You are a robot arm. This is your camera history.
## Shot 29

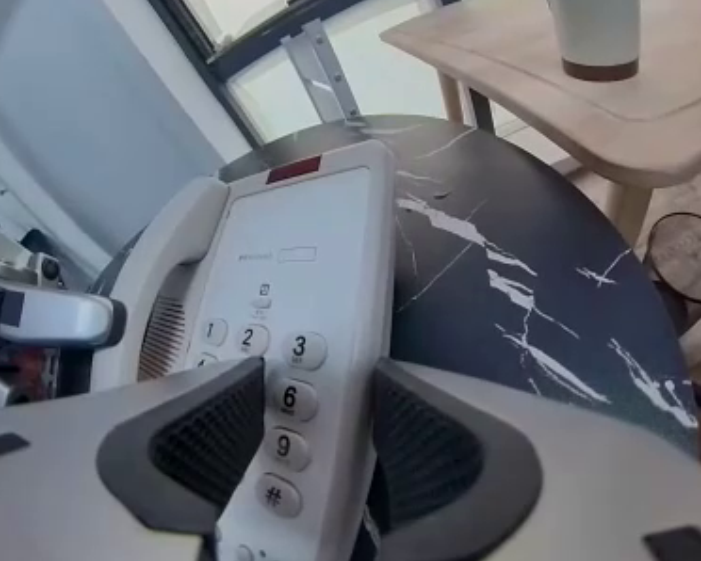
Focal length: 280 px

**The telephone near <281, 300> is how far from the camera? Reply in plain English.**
Its depth is about 11.6 centimetres.

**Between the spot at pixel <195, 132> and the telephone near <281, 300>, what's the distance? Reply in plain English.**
Best guess: 88.1 centimetres.

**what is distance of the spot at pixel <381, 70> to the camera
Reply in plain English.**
About 89.7 centimetres from the camera.

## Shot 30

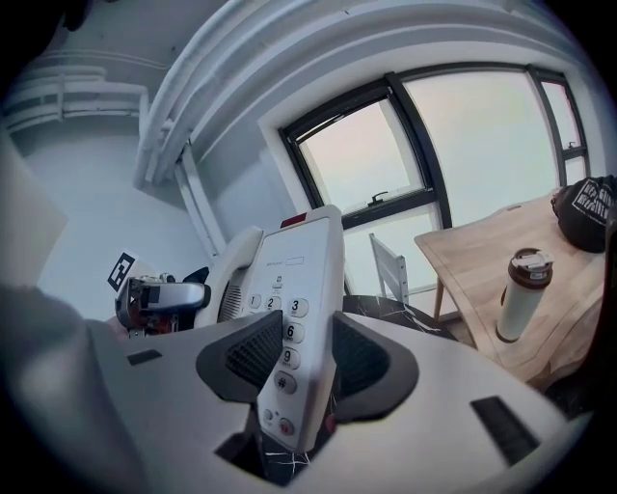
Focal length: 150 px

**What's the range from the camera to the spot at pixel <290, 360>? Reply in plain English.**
Its depth is about 9.4 centimetres.

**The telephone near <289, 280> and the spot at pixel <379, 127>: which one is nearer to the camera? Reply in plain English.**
Looks like the telephone near <289, 280>.

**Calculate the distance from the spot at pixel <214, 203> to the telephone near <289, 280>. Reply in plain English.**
Straight line: 140.8 centimetres.

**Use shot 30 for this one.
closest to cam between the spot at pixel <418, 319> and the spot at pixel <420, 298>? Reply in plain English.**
It's the spot at pixel <418, 319>.

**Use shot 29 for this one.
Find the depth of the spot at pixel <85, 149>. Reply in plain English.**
About 69.3 centimetres from the camera.

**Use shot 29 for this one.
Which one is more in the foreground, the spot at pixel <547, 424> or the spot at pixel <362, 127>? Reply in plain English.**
The spot at pixel <547, 424> is closest.

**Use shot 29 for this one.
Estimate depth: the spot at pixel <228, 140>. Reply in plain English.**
Maybe 87.0 centimetres.

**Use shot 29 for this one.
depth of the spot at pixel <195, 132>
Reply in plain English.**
72.1 centimetres or so.

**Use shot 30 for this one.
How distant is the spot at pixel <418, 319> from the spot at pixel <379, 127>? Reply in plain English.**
Straight line: 115.3 centimetres.

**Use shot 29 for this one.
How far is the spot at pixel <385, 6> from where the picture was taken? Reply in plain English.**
I'd estimate 71.4 centimetres.

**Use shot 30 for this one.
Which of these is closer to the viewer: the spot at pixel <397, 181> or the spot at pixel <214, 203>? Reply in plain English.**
Closer: the spot at pixel <397, 181>

